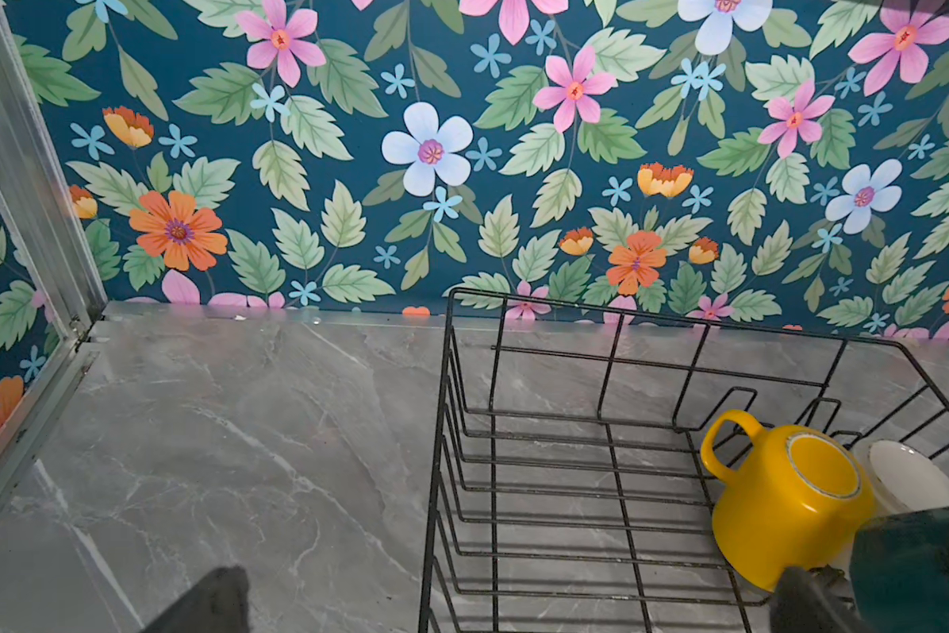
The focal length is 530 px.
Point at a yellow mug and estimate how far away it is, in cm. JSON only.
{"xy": [797, 499], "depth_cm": 36.2}
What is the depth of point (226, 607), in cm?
8.7
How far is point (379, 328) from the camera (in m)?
0.59
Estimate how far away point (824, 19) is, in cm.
49.4
